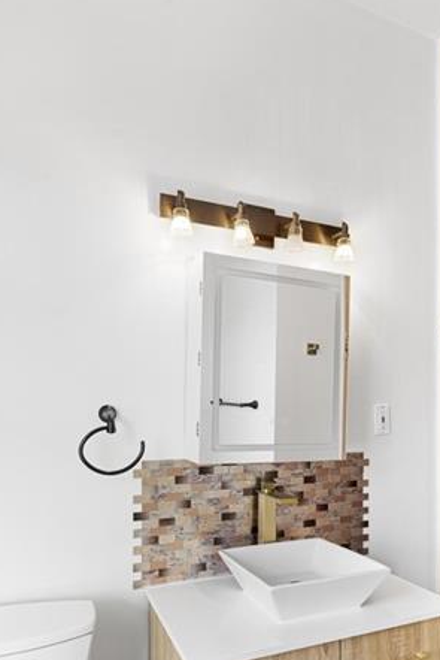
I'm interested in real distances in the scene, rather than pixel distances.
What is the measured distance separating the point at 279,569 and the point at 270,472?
0.31 meters

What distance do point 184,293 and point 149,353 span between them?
22 cm

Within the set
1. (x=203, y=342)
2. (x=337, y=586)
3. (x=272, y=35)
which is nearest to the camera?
(x=337, y=586)

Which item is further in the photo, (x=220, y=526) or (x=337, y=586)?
(x=220, y=526)

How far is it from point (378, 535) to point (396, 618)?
576 millimetres

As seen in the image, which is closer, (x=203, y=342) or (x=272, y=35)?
(x=203, y=342)

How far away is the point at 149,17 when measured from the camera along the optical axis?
1736 mm

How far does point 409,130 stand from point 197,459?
152 cm

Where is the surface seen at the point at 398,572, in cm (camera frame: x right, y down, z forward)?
(67, 91, 176)

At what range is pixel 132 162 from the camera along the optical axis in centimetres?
163

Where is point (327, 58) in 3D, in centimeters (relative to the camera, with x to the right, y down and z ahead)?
(39, -93, 199)

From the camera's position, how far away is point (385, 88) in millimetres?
2074

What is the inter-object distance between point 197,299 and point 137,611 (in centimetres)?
94

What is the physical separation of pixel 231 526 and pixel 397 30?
76.6 inches

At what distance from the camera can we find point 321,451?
62.6 inches

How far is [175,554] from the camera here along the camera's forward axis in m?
1.46

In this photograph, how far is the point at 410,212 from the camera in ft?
6.68

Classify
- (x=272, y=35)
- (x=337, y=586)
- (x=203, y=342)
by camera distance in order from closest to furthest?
(x=337, y=586) → (x=203, y=342) → (x=272, y=35)

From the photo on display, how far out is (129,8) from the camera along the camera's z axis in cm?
171

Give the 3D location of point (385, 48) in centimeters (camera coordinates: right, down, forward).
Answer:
(63, -103, 211)

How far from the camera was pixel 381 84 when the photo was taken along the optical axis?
2069 mm

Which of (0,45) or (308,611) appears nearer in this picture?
(308,611)

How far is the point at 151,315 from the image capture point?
157 cm
